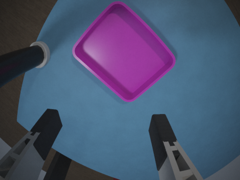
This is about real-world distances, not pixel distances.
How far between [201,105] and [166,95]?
0.164m

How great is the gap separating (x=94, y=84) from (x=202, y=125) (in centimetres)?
48.0

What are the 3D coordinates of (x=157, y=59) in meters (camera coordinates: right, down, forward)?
(0.106, -0.087, 0.324)

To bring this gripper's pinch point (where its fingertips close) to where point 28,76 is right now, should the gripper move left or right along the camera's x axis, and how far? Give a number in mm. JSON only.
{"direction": "left", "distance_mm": 340}

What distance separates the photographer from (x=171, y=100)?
383mm

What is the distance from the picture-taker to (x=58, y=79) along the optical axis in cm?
37.1

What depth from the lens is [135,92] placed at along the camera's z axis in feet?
1.183

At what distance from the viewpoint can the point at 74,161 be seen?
2.094m

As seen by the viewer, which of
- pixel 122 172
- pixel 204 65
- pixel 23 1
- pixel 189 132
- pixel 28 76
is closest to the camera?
pixel 204 65

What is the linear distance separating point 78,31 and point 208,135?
0.699 m

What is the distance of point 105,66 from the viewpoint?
0.342m

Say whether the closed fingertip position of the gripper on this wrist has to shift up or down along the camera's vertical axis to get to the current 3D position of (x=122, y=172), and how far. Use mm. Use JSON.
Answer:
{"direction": "down", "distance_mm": 485}

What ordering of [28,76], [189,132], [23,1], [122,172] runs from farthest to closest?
[23,1]
[122,172]
[189,132]
[28,76]

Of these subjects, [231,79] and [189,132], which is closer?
[231,79]

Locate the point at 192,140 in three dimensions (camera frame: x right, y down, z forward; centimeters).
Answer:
(34.6, 24.0, 47.2)

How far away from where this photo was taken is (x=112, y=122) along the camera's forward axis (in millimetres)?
437

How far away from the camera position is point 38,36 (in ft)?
1.004

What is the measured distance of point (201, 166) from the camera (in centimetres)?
61.7

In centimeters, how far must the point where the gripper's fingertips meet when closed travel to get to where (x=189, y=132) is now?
51.6

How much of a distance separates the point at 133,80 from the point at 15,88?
6.475 feet

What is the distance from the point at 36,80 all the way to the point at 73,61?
0.597 feet

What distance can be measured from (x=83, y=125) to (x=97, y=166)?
33.4 centimetres

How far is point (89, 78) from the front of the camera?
0.364m

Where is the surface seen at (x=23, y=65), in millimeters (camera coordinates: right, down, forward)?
(-240, -60, 228)

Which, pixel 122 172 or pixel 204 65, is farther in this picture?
pixel 122 172

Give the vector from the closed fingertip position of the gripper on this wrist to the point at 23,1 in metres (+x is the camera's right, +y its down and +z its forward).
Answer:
(-1.163, -1.098, 0.772)

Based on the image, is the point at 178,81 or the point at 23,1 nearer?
the point at 178,81
